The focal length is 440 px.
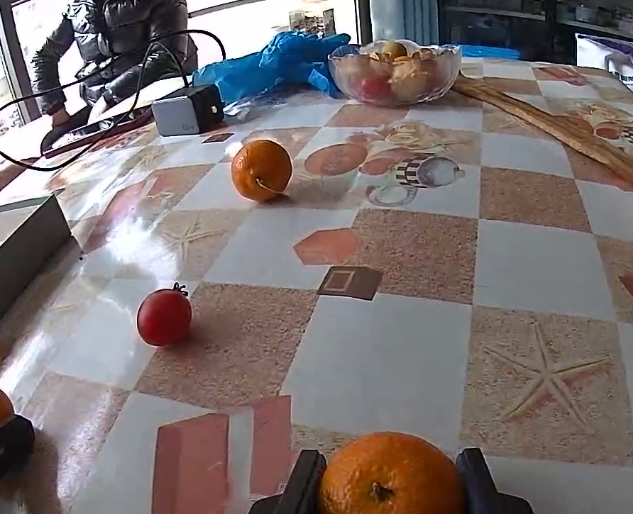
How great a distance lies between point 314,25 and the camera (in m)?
1.25

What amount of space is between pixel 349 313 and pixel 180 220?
14.2 cm

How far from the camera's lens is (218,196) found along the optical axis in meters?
0.28

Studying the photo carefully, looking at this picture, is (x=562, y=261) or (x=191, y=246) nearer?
(x=562, y=261)

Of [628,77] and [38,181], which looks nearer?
[38,181]

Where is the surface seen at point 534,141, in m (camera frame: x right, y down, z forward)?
(0.156, -0.094, 0.292)

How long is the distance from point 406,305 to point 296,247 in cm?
7.0

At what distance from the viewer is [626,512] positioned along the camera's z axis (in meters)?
0.09

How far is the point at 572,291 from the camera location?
0.535 ft

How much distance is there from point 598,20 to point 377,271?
1.82 metres

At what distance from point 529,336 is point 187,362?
0.14 m

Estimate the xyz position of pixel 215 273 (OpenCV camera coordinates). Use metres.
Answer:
(-0.050, 0.007, 0.213)

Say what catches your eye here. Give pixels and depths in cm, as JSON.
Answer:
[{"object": "orange", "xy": [390, 503], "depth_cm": 8.2}, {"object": "table", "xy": [529, 261], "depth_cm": 18.3}]

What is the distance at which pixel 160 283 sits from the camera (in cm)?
21.6

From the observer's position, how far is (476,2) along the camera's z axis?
58.41 inches

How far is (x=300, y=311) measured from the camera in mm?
181

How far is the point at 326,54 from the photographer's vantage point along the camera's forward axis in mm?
465

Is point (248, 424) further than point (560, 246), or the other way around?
point (560, 246)
